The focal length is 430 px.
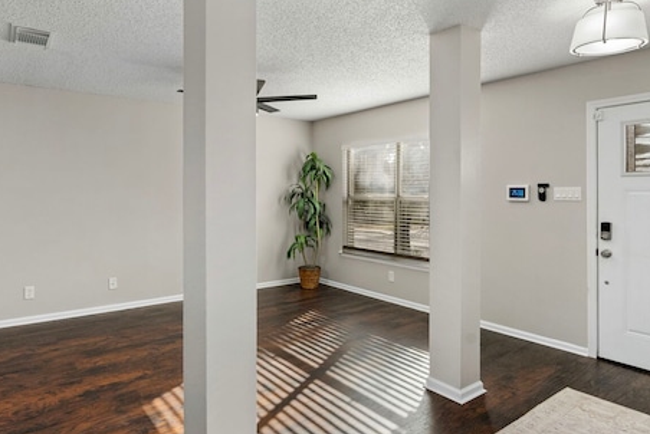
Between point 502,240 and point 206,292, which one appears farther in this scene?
point 502,240

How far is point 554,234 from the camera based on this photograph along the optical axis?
401cm

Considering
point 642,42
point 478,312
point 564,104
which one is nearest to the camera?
point 642,42

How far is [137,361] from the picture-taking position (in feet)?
11.3

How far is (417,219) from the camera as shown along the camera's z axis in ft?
17.3

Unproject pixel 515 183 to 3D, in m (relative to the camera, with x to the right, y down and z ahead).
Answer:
(1.79, -0.33, 4.23)

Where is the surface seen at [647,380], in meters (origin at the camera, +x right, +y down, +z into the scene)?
(2.33, 1.18, 3.41)

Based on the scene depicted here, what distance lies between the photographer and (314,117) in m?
6.15

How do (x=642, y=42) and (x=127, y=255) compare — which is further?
(x=127, y=255)

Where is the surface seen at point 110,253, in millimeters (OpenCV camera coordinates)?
(-2470, 415, 4770)

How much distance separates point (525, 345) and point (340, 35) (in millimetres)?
3119

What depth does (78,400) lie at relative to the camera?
2.79 metres

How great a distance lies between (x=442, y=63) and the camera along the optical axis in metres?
2.96

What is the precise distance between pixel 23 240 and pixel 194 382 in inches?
139

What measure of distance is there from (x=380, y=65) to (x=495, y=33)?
1.00 metres

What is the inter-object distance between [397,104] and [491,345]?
2.89 meters

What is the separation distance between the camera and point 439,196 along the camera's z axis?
9.88 feet

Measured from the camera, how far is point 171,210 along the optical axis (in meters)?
5.20

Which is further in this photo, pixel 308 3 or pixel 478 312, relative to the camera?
pixel 478 312

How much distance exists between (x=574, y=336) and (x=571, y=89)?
2109 millimetres

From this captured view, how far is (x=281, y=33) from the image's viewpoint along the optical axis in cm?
298

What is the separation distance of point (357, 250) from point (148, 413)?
3.75 m

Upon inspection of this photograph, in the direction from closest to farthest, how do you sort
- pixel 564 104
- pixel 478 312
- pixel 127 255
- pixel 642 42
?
1. pixel 642 42
2. pixel 478 312
3. pixel 564 104
4. pixel 127 255
